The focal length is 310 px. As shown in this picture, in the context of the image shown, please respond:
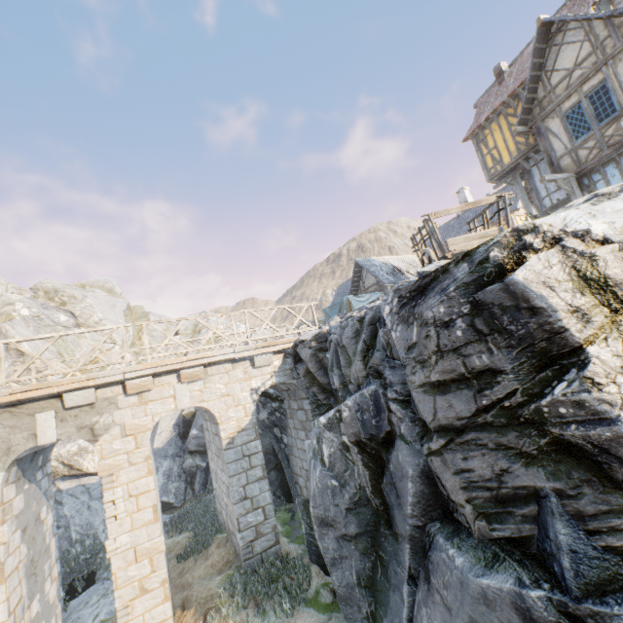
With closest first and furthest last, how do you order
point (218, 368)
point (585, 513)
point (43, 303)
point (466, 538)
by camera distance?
1. point (585, 513)
2. point (466, 538)
3. point (218, 368)
4. point (43, 303)

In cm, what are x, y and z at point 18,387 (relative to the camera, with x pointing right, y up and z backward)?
(-691, -181, -736)

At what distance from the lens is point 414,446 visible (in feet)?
18.3

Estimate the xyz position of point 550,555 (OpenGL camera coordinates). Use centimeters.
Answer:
(304, -310, -396)

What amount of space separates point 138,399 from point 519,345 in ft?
29.5

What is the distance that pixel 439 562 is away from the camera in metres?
4.91

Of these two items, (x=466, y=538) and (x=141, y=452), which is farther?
(x=141, y=452)

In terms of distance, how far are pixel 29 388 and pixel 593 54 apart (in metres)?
20.6

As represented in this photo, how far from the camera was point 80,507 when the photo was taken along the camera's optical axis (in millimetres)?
16812

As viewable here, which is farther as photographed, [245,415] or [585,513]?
[245,415]

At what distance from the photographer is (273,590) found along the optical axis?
7.66m

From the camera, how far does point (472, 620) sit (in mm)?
4285

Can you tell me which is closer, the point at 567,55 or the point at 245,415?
the point at 245,415

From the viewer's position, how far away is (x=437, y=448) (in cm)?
502

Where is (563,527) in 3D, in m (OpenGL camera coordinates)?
(3.16, -2.71, -3.91)

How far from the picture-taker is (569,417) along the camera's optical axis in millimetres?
3840

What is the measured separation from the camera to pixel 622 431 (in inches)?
136

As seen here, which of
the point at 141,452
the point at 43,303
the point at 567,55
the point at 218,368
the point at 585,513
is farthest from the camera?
the point at 43,303

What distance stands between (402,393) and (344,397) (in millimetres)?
2723

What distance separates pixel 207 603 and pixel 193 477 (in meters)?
12.1

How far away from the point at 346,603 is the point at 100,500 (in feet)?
56.3

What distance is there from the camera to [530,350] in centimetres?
420

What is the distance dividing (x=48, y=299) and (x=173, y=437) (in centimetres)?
1735
